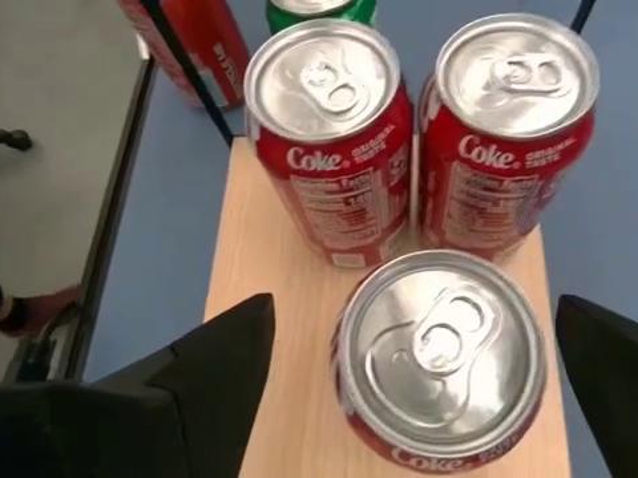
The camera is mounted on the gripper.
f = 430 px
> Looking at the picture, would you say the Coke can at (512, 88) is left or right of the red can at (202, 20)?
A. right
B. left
A
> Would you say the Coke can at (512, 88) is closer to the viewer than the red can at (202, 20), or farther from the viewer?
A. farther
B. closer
B
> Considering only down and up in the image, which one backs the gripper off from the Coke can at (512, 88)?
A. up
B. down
B
